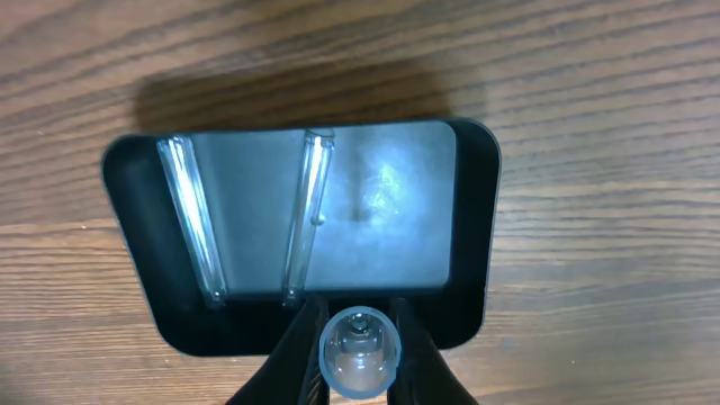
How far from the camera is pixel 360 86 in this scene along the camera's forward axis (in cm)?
19.2

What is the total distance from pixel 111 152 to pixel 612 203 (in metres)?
0.27

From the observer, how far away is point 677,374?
0.891 feet

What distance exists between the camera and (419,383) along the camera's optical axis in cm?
6.0

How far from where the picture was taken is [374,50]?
185 mm

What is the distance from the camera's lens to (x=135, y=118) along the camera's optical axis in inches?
7.92

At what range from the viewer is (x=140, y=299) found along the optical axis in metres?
0.25

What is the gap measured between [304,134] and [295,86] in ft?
0.08

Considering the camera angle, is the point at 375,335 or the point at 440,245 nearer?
the point at 375,335

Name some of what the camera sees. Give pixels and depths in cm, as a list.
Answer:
- black tray (476,214): 19.2 cm
- test tube (188,219): 21.7 cm

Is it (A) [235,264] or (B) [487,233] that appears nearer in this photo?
(B) [487,233]

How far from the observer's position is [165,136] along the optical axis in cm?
18.9

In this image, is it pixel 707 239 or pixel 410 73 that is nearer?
pixel 410 73

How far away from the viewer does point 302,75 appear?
190 millimetres

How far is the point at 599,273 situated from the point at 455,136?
0.450ft

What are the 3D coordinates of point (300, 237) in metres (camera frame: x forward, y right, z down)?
(0.225, -0.035, 0.019)

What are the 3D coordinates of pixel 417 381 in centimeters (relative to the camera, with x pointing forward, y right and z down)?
(6.1, 1.0, 2.9)

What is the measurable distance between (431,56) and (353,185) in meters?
0.08
